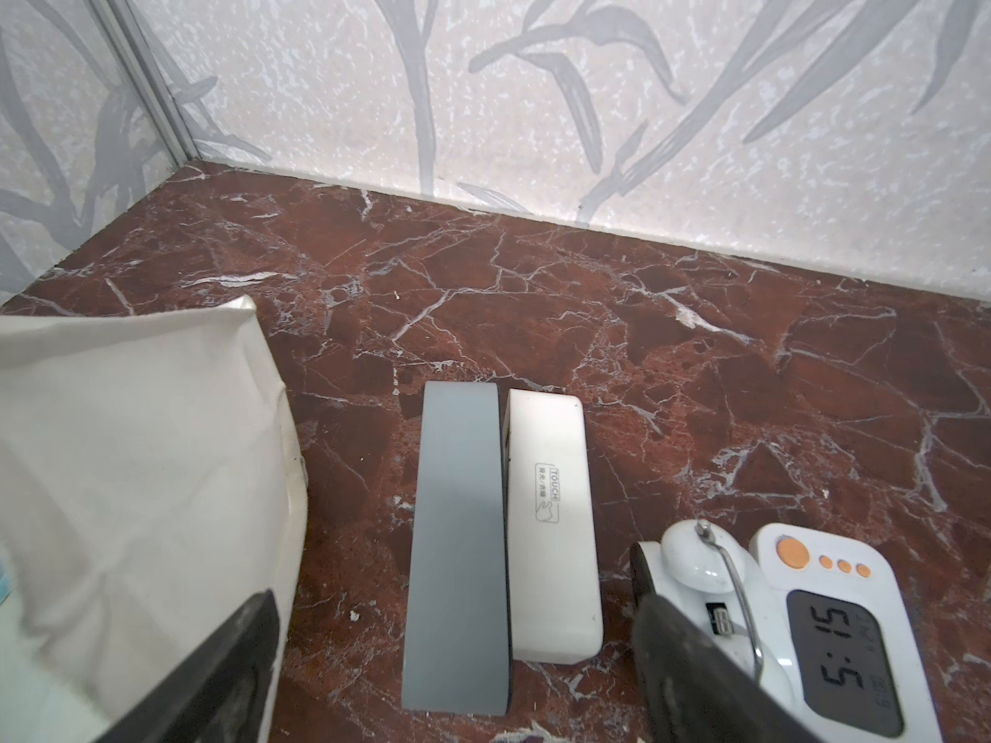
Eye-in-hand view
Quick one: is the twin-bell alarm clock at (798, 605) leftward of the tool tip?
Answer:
no
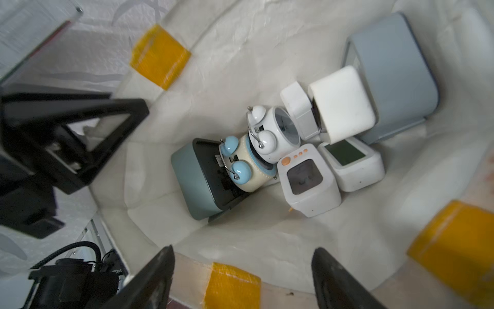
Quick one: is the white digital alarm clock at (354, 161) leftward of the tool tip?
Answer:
no
